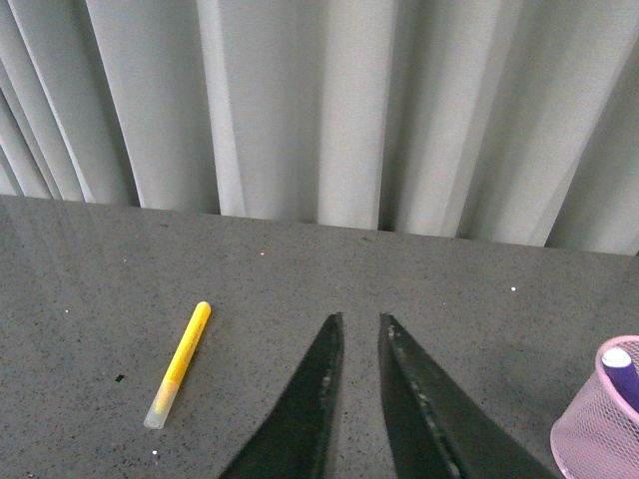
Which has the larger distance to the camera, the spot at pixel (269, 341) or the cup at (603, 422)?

Looks like the spot at pixel (269, 341).

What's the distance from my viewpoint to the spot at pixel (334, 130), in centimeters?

50.2 cm.

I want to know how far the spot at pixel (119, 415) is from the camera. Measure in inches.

I'd estimate 12.6 in.

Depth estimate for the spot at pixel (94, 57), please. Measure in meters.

I'd say 0.495 m.

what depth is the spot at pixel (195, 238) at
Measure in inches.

Somewhere near 21.1 in.

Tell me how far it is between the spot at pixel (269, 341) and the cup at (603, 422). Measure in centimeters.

Best guess: 27.0 cm.

